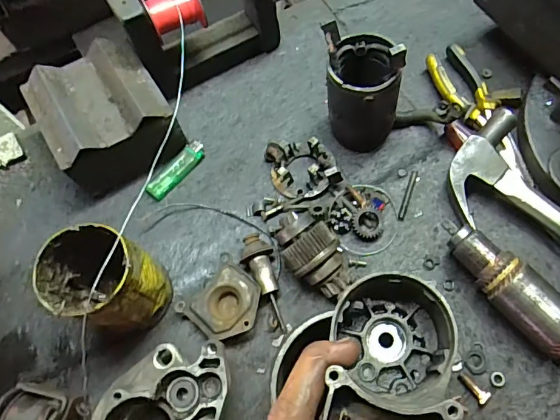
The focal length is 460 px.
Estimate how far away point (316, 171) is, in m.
0.48
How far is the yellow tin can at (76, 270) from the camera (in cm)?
41.1
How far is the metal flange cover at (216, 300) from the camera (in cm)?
44.7
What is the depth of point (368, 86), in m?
0.45
